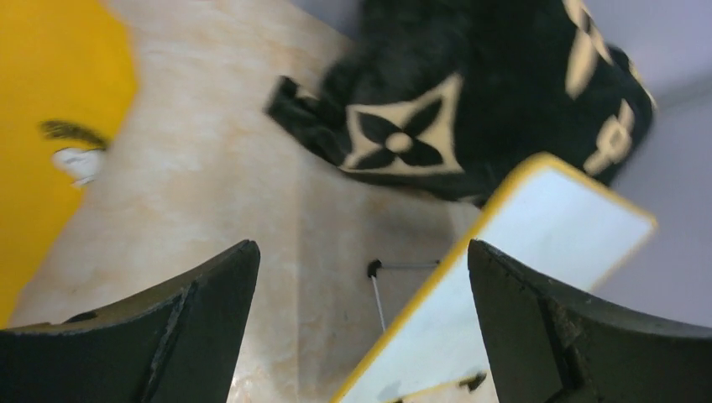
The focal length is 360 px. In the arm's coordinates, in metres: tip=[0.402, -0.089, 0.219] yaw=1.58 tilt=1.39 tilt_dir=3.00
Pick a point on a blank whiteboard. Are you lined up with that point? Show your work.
Blank whiteboard: pixel (555, 220)
Where the gripper would land if lowered vertically: (199, 314)
Gap right in the picture ≈ 0.179 m
Gap up in the picture ≈ 0.059 m
Picture right, in the arm's axes = (cos(yaw), sin(yaw)) = (cos(1.58), sin(1.58)) = (-0.009, 1.000)
Picture up, in the arm's axes = (-sin(yaw), cos(yaw)) = (-1.000, -0.009)
Move = gap right × picture right + gap up × picture up = 0.179 × (-0.009, 1.000) + 0.059 × (-1.000, -0.009) = (-0.061, 0.178) m
Target = tip + move = (0.402, -0.089) + (-0.061, 0.178) = (0.341, 0.089) m
Length of the move = √((-0.061)² + 0.178²) = 0.188 m
Lined up (within 0.02 m)? 0.188 ≥ 0.02, so no
